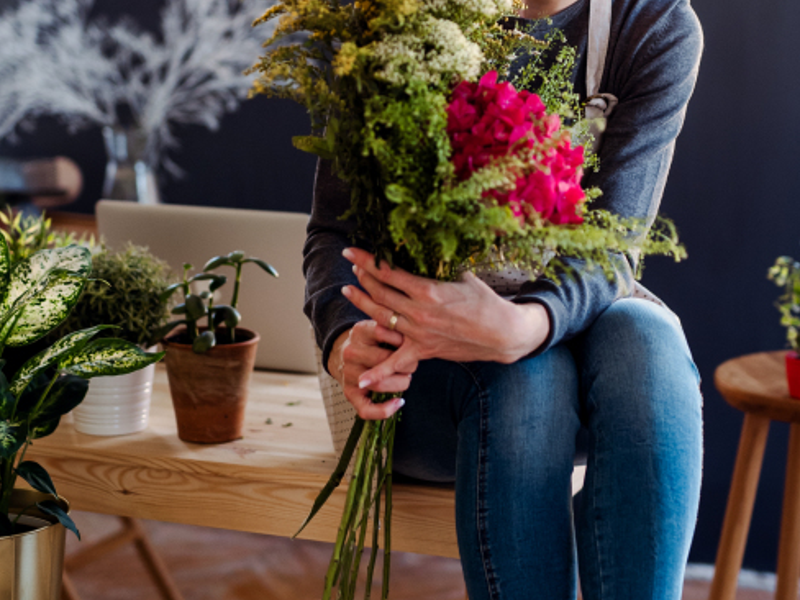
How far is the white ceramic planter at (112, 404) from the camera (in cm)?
163.5
